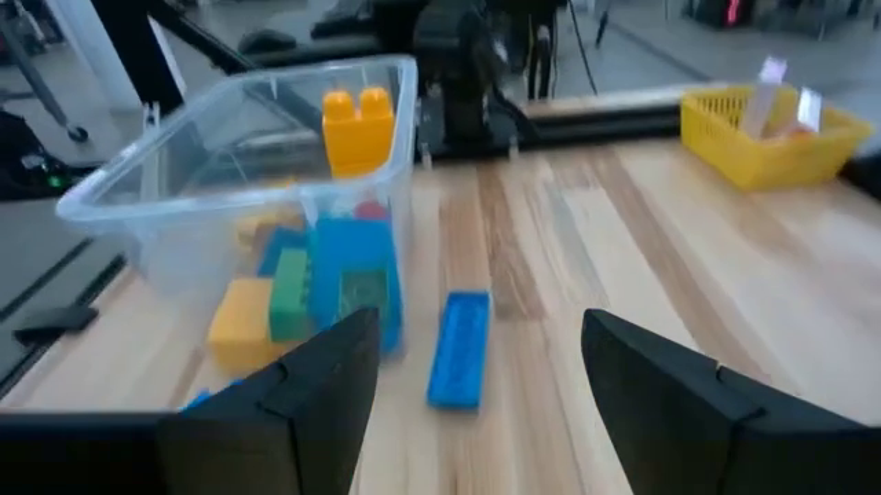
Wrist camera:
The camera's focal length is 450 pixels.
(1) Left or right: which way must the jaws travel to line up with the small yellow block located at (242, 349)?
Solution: left
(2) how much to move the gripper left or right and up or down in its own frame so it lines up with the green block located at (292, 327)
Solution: left 10.9 cm; down 9.6 cm
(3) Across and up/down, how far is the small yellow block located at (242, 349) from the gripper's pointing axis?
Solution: left 14.7 cm; down 11.6 cm
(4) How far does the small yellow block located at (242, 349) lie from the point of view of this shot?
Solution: 30.6 cm
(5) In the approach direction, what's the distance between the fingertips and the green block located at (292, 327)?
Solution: 16.2 cm
